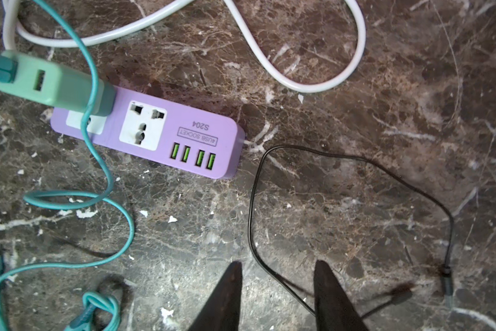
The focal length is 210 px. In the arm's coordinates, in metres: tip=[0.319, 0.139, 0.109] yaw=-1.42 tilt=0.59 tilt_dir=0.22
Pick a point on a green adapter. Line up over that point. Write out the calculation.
Green adapter: pixel (62, 81)
Where the gripper would land: (281, 225)
Error right in the image: about -0.139 m
Error up in the image: about 0.095 m
Image right, in the arm's axes = (cos(yaw), sin(yaw)) = (cos(-1.42), sin(-1.42)) = (0.150, -0.989)
Image up, in the arm's axes = (-sin(yaw), cos(yaw)) = (0.989, 0.150)
Move = error right * image right + error up * image up = -0.139 * (0.150, -0.989) + 0.095 * (0.989, 0.150) = (0.073, 0.152) m
New position = tip + move = (0.319, 0.139) + (0.073, 0.152) = (0.392, 0.291) m
Length of the move = sqrt(0.073^2 + 0.152^2) = 0.169 m
Already lined up (within 0.02 m)? 0.169 >= 0.02, so no
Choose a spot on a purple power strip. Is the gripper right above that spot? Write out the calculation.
Purple power strip: pixel (194, 133)
Where the gripper would land: (281, 225)
Error right in the image: about -0.072 m
Error up in the image: about 0.074 m
Image right, in the arm's axes = (cos(yaw), sin(yaw)) = (cos(-1.42), sin(-1.42)) = (0.150, -0.989)
Image up, in the arm's axes = (-sin(yaw), cos(yaw)) = (0.989, 0.150)
Move = error right * image right + error up * image up = -0.072 * (0.150, -0.989) + 0.074 * (0.989, 0.150) = (0.062, 0.082) m
New position = tip + move = (0.319, 0.139) + (0.062, 0.082) = (0.381, 0.221) m
Length of the move = sqrt(0.062^2 + 0.082^2) = 0.103 m
Lined up (within 0.02 m)? 0.103 >= 0.02, so no
